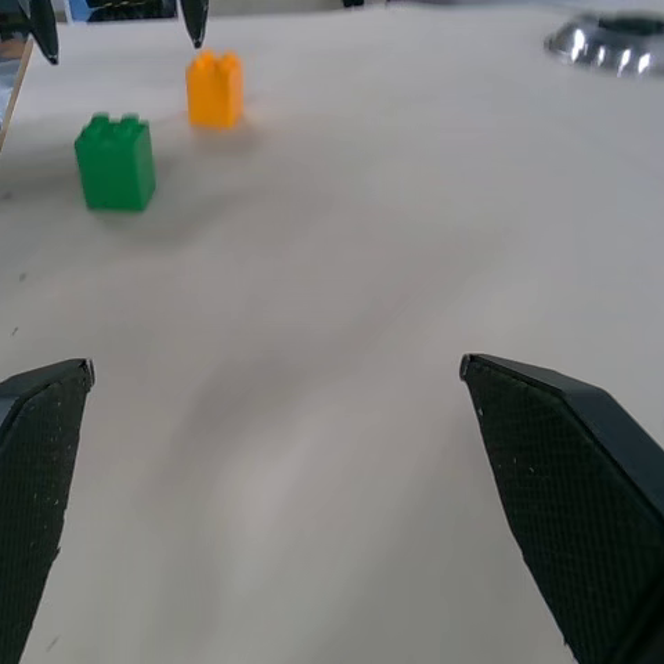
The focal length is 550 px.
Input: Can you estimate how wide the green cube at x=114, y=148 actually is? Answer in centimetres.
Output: ~4 centimetres
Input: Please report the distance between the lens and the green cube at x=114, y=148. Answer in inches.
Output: ~11 inches
